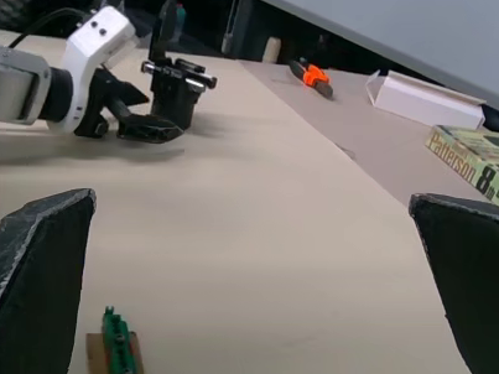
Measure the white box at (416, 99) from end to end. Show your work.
Actual size ≈ 19.1 cm
Edge pixels: (366, 84), (482, 121)
Apparent size = √((482 - 366)² + (121 - 84)²) = 122 px
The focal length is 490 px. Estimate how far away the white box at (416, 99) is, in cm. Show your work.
Distance = focal length · actual size / apparent size = 490 · 19.1 / 122 = 76.7 cm
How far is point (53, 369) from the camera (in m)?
0.08
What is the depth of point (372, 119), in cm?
74.7
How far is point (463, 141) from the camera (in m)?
0.64
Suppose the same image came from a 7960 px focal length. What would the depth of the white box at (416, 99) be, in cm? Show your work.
Distance = focal length · actual size / apparent size = 7960 · 19.1 / 122 = 1246.2 cm
